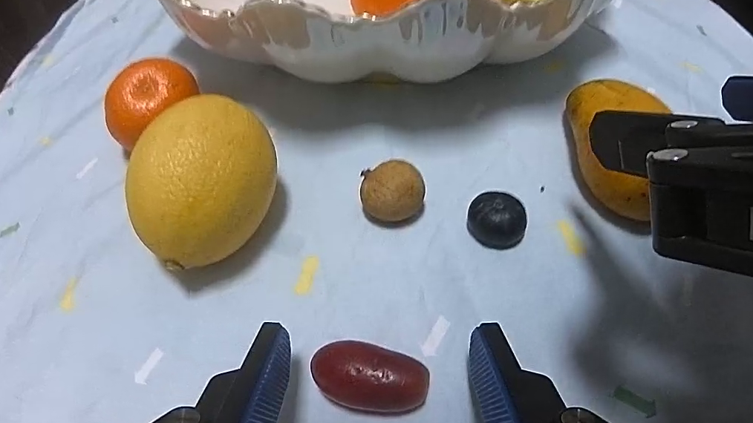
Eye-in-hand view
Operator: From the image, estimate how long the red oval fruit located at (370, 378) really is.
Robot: 3.4 centimetres
